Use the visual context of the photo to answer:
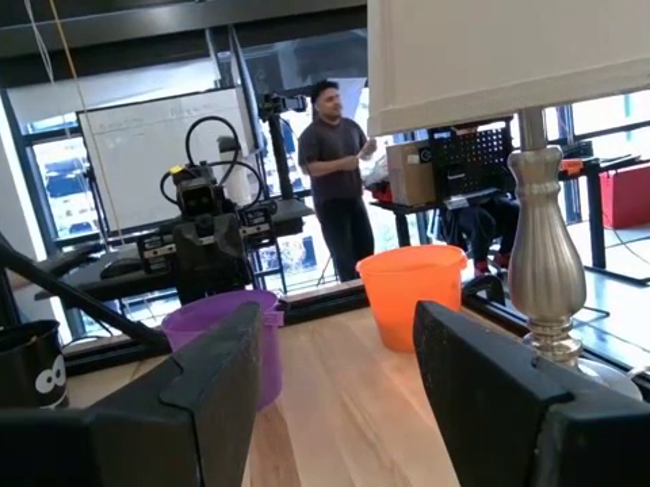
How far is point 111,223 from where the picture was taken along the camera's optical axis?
10.209ft

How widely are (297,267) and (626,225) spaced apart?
2970mm

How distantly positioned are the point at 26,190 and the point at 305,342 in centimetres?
352.1

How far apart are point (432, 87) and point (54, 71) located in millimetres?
3868

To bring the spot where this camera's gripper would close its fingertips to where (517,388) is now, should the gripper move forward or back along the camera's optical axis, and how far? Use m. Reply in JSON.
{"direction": "back", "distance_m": 0.043}

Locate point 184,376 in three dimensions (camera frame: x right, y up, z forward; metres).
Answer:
(-0.021, -0.020, 0.066)

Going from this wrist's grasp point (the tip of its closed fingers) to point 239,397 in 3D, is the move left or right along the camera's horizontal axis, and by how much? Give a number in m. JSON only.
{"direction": "left", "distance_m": 0.021}

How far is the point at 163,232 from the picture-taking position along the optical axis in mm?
580

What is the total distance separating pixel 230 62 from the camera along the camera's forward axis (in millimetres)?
3519

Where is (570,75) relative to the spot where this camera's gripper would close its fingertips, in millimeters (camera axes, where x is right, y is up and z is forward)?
(151, 127, 178)

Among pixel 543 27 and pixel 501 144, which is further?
pixel 501 144

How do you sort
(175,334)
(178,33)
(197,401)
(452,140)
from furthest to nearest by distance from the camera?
1. (178,33)
2. (452,140)
3. (175,334)
4. (197,401)

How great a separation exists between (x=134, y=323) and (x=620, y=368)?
2.240ft

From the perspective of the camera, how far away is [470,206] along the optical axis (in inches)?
108.37

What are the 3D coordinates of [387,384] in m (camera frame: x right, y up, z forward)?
(0.074, -0.168, 0.527)

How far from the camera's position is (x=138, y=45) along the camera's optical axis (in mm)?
3371

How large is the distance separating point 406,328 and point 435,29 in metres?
0.377

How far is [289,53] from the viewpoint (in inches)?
141.76

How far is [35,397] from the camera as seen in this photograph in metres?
0.551

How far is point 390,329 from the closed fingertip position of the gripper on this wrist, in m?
0.511

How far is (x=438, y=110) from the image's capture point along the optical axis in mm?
311

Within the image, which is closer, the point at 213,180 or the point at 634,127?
the point at 213,180

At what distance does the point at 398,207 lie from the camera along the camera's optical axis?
2658 mm

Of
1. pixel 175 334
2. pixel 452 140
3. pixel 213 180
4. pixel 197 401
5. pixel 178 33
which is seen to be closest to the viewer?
pixel 197 401

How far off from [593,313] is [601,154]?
1111mm

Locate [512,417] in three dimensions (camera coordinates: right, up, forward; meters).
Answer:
(0.028, -0.026, 0.067)

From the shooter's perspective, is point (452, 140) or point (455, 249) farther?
point (452, 140)
